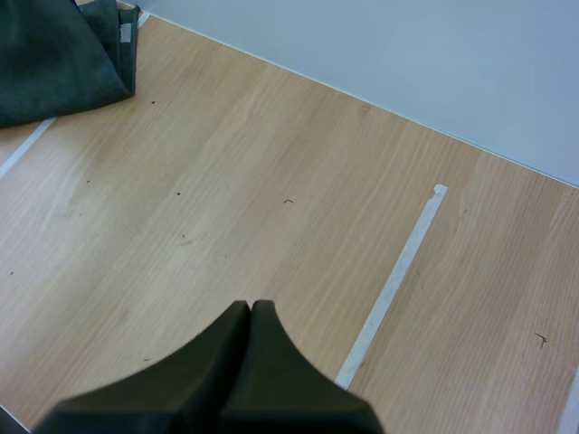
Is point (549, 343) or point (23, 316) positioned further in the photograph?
point (23, 316)

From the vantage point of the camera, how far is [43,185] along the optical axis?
1.300 feet

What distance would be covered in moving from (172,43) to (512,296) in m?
0.488

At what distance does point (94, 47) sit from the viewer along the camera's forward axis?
42.9 cm

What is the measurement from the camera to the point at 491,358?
0.969ft

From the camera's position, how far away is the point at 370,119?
390mm

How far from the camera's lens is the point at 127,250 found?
0.360 meters

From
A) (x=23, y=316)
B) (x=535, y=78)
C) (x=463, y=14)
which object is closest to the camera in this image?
(x=23, y=316)

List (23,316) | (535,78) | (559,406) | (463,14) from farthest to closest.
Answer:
1. (463,14)
2. (535,78)
3. (23,316)
4. (559,406)

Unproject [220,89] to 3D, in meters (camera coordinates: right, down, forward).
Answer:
(-0.089, -0.159, 0.424)

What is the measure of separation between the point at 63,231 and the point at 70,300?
77mm

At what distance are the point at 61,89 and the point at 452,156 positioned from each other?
454 mm

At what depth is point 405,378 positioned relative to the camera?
296mm

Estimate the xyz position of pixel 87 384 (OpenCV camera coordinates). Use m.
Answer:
(-0.188, 0.150, 0.316)

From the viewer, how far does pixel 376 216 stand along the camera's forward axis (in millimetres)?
349

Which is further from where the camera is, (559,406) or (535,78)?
(535,78)

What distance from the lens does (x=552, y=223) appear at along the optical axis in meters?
0.331

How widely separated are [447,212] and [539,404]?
6.94 inches

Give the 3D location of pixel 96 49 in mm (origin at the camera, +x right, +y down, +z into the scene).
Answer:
(-243, -211, 428)

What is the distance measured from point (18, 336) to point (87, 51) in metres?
0.335

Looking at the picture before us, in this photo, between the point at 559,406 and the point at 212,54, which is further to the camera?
the point at 212,54

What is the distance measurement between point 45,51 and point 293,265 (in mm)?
399

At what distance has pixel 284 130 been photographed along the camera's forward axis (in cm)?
39.5
